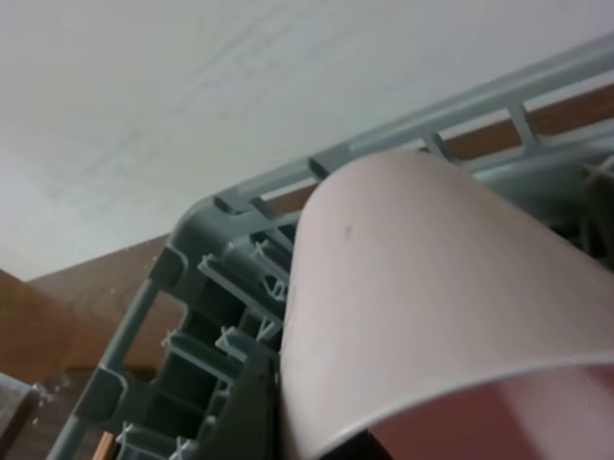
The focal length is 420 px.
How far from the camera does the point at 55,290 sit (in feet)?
2.727

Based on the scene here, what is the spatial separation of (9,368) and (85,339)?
288 mm

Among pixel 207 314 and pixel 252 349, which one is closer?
pixel 252 349

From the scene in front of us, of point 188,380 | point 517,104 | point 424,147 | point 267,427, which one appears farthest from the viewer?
point 188,380

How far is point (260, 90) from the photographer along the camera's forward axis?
343 mm

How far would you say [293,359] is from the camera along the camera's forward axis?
78mm

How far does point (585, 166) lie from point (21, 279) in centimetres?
127.0

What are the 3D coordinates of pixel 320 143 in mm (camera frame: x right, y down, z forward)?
(12, -77, 373)

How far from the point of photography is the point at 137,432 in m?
0.211

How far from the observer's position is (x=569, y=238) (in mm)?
213

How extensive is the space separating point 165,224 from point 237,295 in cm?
31.1

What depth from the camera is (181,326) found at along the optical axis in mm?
295

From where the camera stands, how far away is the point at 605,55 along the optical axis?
15.2cm

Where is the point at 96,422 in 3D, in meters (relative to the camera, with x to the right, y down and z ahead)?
(-0.125, 0.115, 0.241)

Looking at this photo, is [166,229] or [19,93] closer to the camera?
[19,93]

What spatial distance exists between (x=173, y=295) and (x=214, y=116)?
176 mm

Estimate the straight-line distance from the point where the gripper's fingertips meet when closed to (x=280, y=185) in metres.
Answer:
0.180

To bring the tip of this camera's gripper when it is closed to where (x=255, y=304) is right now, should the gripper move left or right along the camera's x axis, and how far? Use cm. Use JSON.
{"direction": "left", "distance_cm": 3.6}

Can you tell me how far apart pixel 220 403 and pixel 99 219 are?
0.445m

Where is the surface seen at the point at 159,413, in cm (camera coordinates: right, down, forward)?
(-9.8, 12.1, 27.0)

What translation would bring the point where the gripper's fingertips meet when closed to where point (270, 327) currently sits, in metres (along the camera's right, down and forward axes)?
(-0.023, 0.038, 0.211)

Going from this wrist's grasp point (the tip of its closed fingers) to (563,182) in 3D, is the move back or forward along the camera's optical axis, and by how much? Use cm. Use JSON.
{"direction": "forward", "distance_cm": 10.1}

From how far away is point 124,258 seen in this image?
2.162 feet

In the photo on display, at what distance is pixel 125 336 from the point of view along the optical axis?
0.265 metres

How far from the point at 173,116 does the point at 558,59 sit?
0.329 meters

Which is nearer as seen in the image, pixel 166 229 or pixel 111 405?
pixel 111 405

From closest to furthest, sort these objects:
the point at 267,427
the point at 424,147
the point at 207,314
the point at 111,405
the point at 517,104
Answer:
the point at 267,427, the point at 517,104, the point at 424,147, the point at 111,405, the point at 207,314
